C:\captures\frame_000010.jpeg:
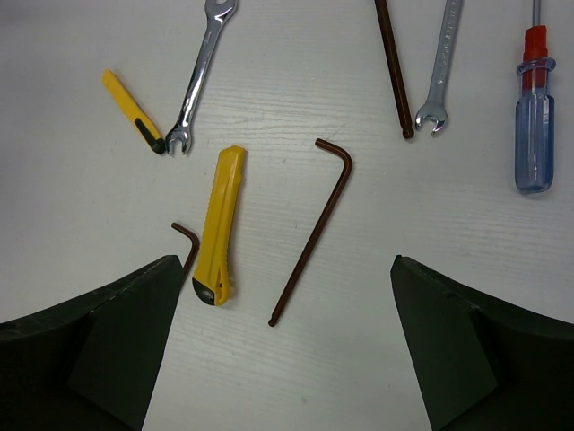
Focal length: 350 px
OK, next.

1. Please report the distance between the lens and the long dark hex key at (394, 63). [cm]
24.7 centimetres
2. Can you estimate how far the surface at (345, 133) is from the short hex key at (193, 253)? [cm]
15.5 centimetres
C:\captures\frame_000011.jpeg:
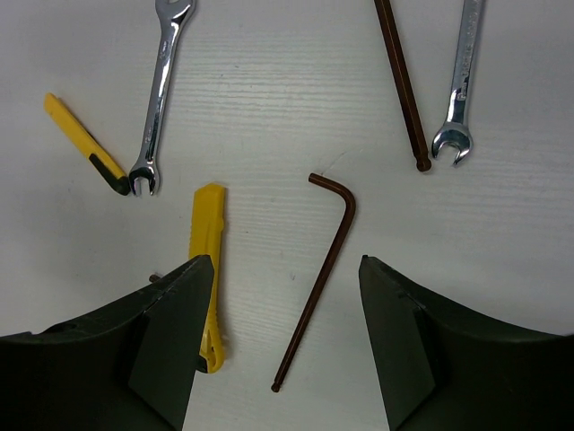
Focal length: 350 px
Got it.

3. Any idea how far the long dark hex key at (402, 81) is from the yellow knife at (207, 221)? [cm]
14.5 centimetres
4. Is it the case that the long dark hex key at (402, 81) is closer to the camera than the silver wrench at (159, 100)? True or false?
True
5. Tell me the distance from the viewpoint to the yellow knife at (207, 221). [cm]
23.4 centimetres
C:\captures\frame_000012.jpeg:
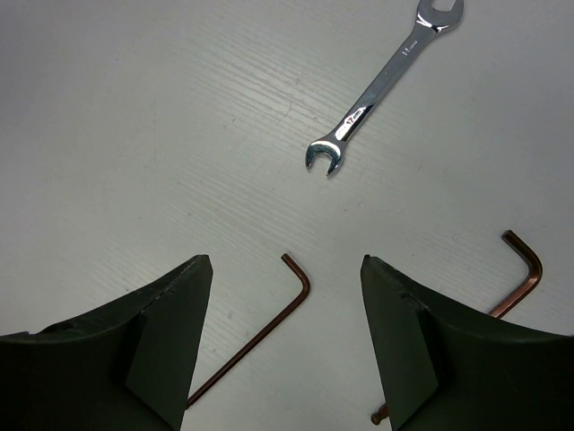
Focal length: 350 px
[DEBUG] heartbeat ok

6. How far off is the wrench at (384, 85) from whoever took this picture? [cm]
23.5 centimetres
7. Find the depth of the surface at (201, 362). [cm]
24.3 centimetres
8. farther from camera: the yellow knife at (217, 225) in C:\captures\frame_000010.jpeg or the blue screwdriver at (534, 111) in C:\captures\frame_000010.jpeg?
The yellow knife
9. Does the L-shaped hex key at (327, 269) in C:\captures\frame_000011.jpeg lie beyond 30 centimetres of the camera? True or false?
False
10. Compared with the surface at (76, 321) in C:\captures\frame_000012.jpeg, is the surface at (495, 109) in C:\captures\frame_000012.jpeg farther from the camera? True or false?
True
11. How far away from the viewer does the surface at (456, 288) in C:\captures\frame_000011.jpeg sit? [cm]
19.8 centimetres
